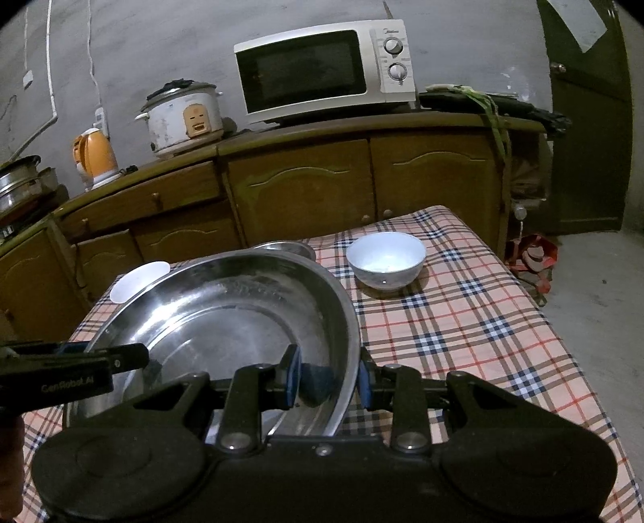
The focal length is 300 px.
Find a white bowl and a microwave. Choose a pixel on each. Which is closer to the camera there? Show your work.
White bowl: pixel (385, 260), depth: about 51.6 cm
Microwave: pixel (332, 66), depth: about 63.6 cm
Depths: 51.6 < 63.6
Closer: white bowl
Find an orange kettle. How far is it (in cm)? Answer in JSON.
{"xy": [95, 158], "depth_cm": 80.2}
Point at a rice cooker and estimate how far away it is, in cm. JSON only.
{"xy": [182, 115], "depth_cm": 77.7}
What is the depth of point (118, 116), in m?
1.030
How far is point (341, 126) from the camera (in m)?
0.658
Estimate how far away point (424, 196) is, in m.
0.744
